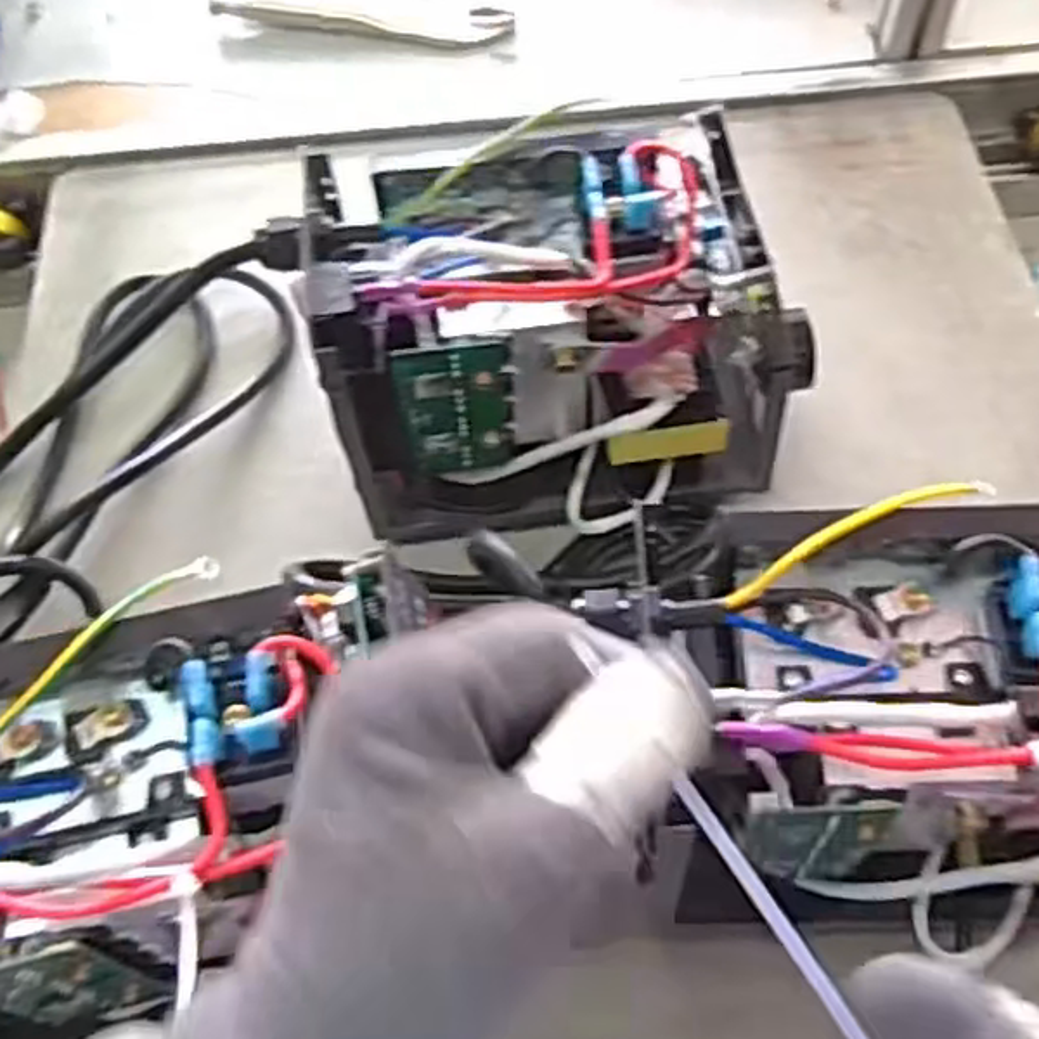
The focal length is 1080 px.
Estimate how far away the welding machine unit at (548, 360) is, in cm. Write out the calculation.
Edges: (341, 445), (806, 313)
Actual size ≈ 23.3 cm
Size in the image = √((806 - 341)² + (445 - 313)²) = 483 px
Distance = focal length × actual size / size in the image = 1080 × 23.3 / 483 = 52.1 cm
